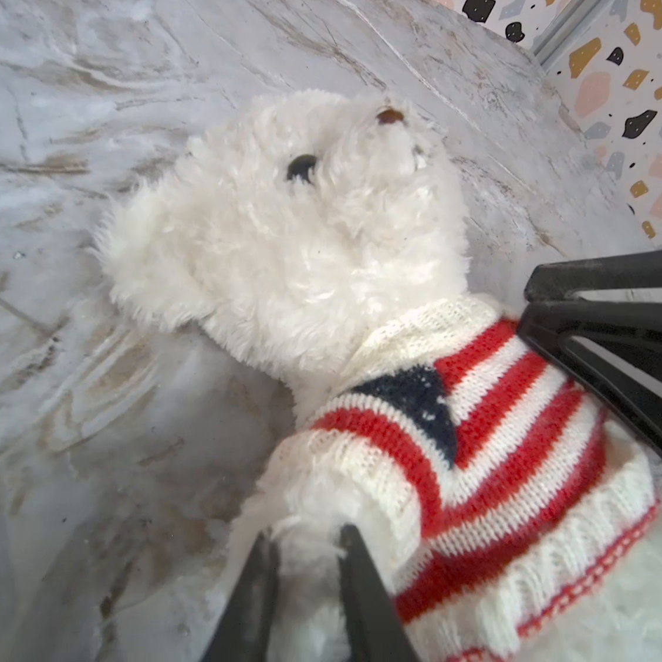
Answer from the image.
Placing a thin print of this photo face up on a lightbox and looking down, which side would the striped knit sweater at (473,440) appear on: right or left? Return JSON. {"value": "right"}
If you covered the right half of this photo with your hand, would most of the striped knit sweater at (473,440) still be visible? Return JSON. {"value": "no"}
